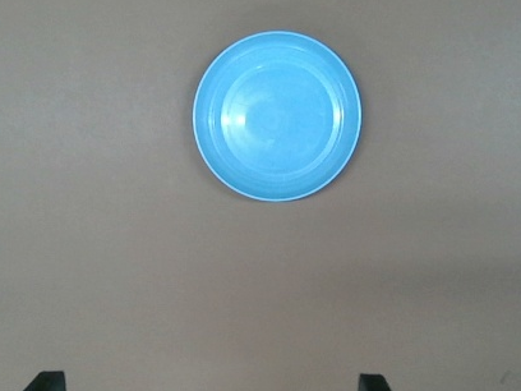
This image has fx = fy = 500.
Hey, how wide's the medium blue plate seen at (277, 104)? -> 20 centimetres.
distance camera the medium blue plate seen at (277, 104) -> 60 centimetres.
